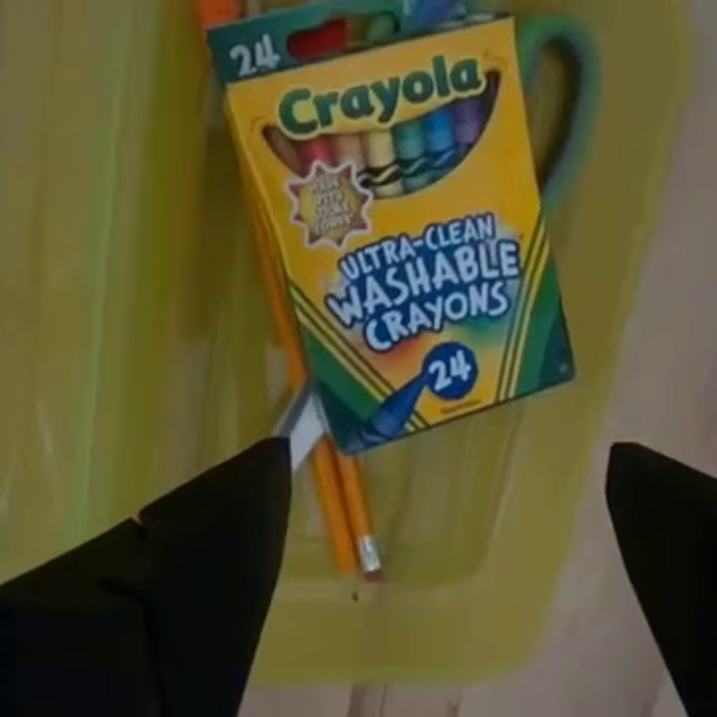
**Question:** With 12 o'clock as straight ahead, which is closer to the direction of the green-handled scissors at (562, 90) for a viewer at the camera looking where it looks: 9 o'clock or 3 o'clock? Answer in JSON.
**Answer:** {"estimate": "3 o'clock"}

**Question:** To keep a napkin apart from the green-handled scissors at (562, 90), which side of the photo, left or right, should it be placed on? Answer in JSON.
**Answer:** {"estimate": "left"}

